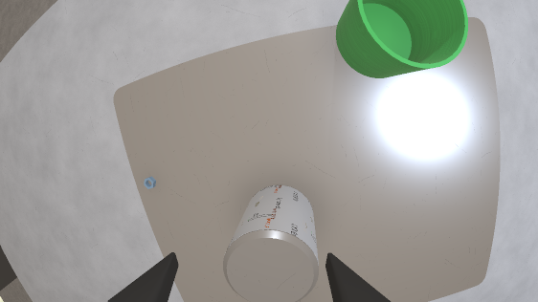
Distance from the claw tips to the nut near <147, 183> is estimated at 20 cm.
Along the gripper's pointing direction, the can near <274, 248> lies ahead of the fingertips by 2 cm.
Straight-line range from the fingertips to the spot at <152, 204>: 20 cm.
